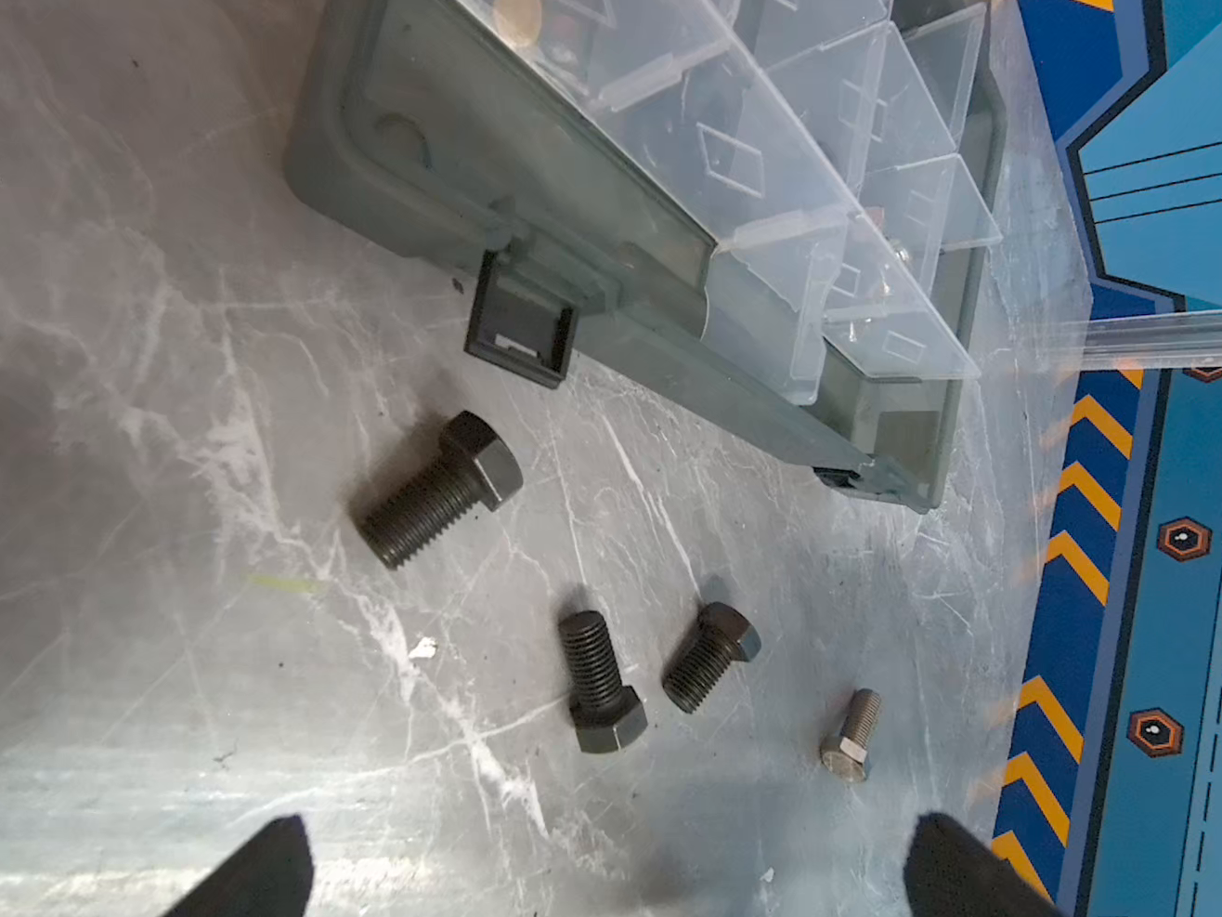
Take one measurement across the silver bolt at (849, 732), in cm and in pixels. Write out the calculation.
True size ≈ 4.9 cm
Edges: (840, 777), (858, 689)
Size in the image = √((858 − 840)² + (777 − 689)²) = 90 px
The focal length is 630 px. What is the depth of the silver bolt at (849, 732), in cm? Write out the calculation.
Depth = focal length × true size ÷ size in the image = 630 × 4.9 ÷ 90 = 34.3 cm
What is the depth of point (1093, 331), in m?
0.749
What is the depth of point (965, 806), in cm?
57.1
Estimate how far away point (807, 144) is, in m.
0.177
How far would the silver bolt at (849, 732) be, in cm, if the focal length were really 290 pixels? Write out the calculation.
Depth = focal length × true size ÷ size in the image = 290 × 4.9 ÷ 90 = 15.8 cm
